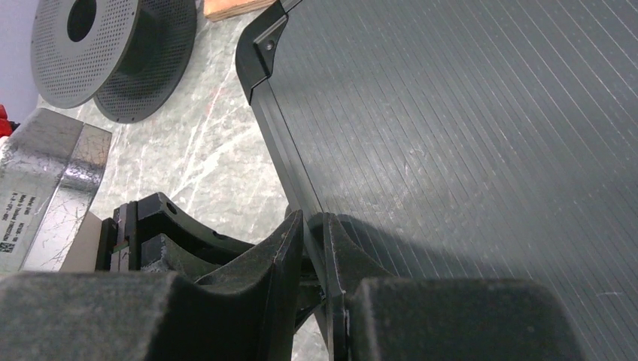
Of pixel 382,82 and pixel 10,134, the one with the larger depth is pixel 382,82.
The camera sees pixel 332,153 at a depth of 5.8 inches.
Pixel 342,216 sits 5.6 inches from the camera.
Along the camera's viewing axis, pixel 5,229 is 3.4 inches out.
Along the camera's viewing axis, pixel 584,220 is 4.2 inches out.
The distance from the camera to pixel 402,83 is 5.3 inches.
